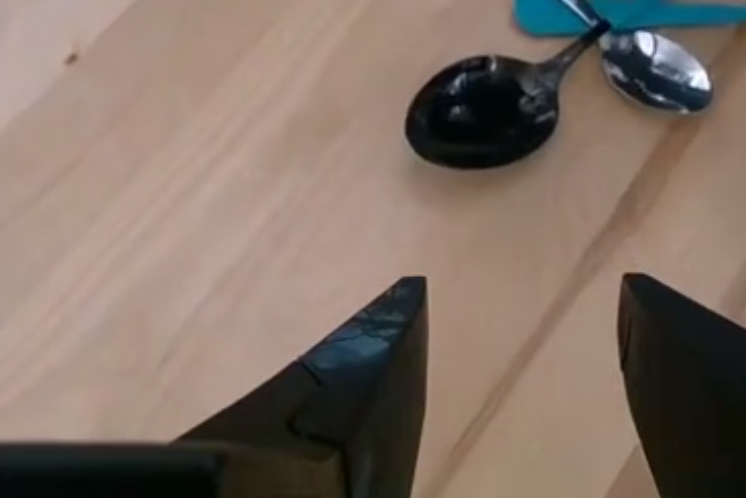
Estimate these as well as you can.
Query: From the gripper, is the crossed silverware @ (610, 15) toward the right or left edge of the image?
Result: Right
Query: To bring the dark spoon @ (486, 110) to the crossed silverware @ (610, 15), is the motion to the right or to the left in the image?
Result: Right
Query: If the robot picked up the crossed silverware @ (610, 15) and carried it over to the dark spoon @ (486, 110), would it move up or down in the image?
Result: Down
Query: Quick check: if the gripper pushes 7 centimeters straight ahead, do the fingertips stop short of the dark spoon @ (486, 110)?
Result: Yes
